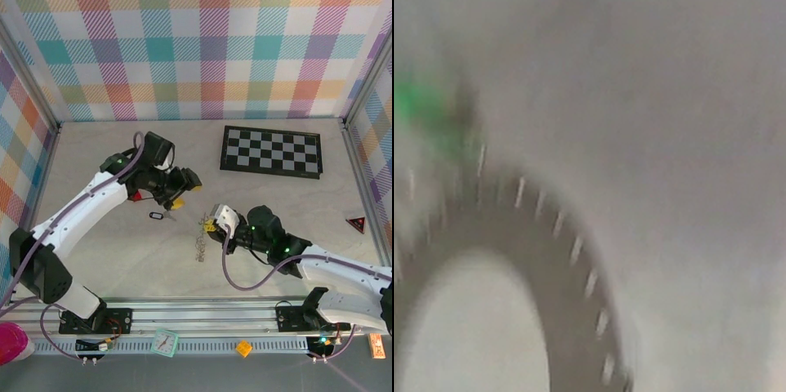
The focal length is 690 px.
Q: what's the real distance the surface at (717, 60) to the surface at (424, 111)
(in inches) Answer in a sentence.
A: They're about 5.7 inches apart.
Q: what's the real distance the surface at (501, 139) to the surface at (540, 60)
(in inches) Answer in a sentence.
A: They're about 1.4 inches apart.
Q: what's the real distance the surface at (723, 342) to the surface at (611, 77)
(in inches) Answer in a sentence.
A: They're about 8.0 inches apart.
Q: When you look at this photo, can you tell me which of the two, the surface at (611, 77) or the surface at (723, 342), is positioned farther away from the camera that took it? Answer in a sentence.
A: The surface at (723, 342) is the more distant one.
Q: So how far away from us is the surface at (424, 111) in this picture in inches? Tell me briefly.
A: 10.8 inches.
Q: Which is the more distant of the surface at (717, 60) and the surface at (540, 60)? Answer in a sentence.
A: The surface at (717, 60), it's more distant.
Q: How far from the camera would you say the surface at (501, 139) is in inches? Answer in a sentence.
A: Its depth is about 11.7 inches.
